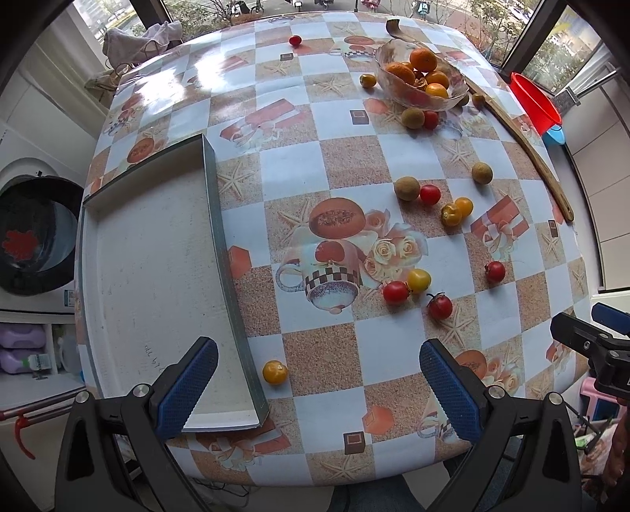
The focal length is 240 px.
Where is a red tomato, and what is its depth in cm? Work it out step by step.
Position in the image: (394, 292)
Edges: (382, 292), (409, 292)
Size in the image = 409 - 382 = 27 px
Actual size ~ 2.4 cm
Distance from the camera = focal length * actual size / size in the image = 240 * 2.4 / 27 = 21.3 cm
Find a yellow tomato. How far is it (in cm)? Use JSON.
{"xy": [418, 279], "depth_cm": 20.2}
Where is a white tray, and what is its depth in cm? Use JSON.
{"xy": [154, 278], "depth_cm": 22.0}
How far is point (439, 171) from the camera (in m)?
0.234
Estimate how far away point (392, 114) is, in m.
0.246
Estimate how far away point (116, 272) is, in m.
0.223
